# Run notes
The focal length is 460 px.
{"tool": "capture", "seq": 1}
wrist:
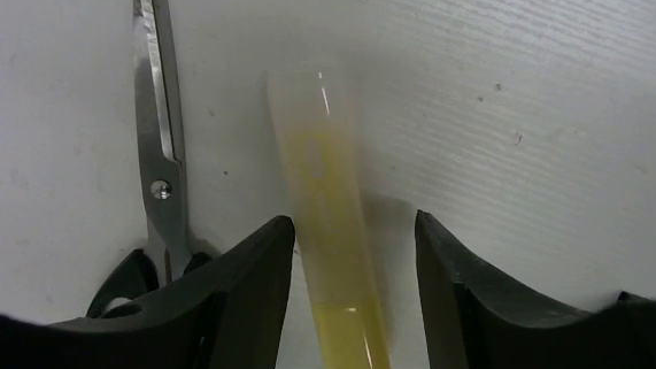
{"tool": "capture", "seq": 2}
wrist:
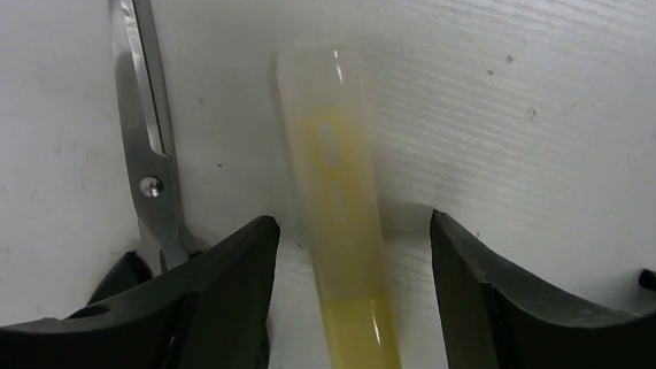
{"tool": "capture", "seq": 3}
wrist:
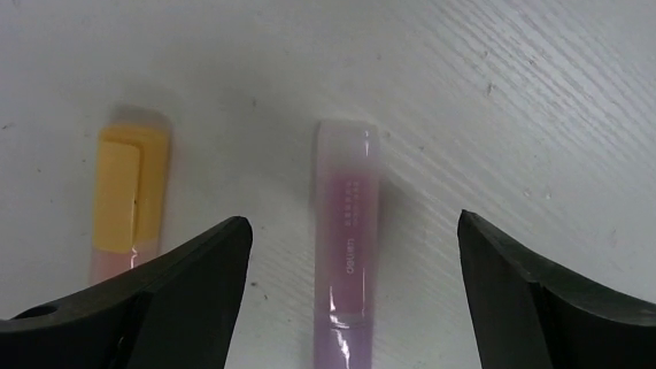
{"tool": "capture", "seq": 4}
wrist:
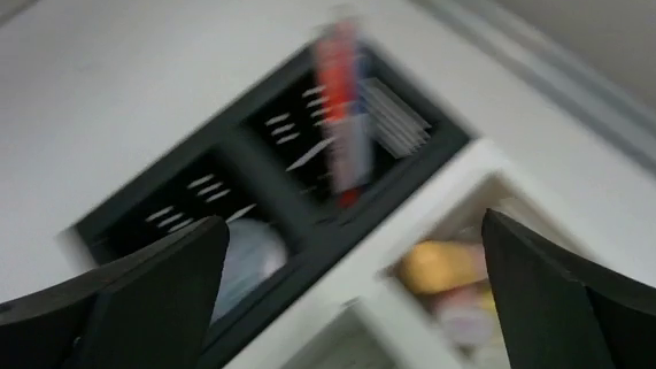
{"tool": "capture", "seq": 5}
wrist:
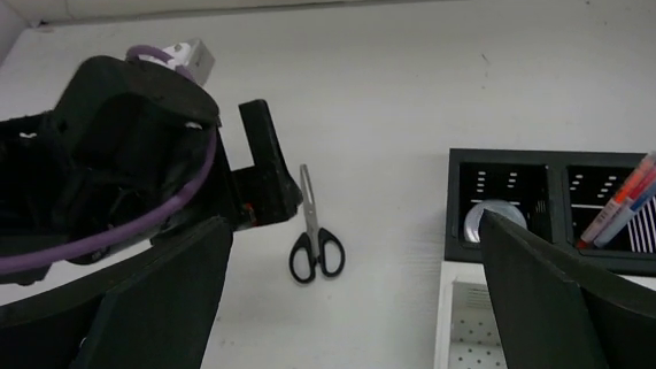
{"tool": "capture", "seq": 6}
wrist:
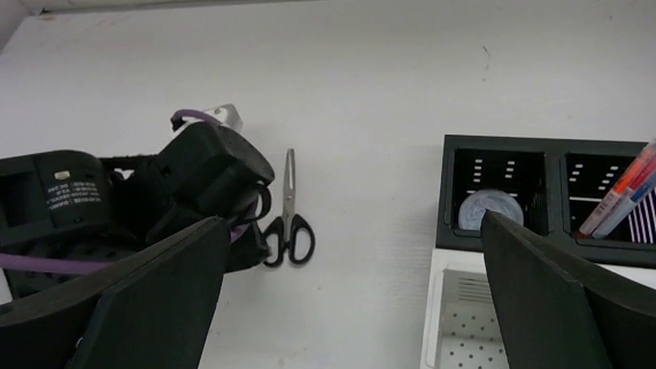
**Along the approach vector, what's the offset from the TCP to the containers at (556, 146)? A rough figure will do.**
178 millimetres

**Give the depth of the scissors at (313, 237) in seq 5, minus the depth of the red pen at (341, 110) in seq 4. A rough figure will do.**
276 millimetres

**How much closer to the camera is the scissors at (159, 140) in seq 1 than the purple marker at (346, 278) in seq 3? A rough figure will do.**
26 millimetres

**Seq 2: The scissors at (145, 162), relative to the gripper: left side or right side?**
left

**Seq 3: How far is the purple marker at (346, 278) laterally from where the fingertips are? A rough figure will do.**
4 millimetres to the left

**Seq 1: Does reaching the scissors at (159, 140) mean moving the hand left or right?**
left

